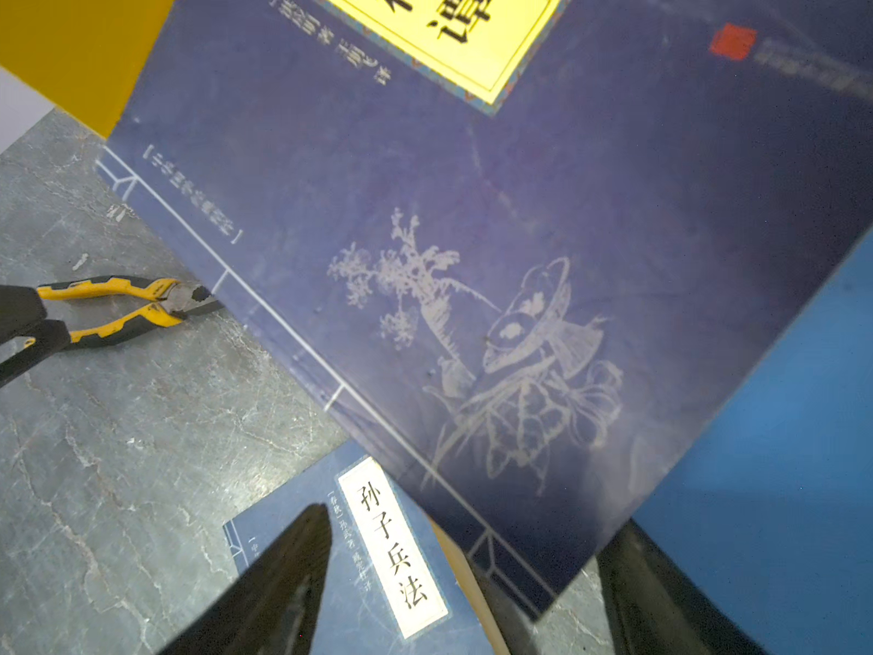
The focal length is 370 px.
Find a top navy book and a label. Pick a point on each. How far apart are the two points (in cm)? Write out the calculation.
Top navy book: pixel (518, 212), depth ≈ 8.8 cm
Label: pixel (413, 594), depth ≈ 21.2 cm
Difference in the image plane ≈ 17.9 cm
Depth difference = 21.2 - 8.8 = 12.4 cm
Distance = sqrt(difference in the image plane^2 + depth difference^2) = sqrt(17.9^2 + 12.4^2) = 21.8 cm
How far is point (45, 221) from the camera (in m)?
0.332
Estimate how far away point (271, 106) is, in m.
0.110
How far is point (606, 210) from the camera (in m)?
0.082
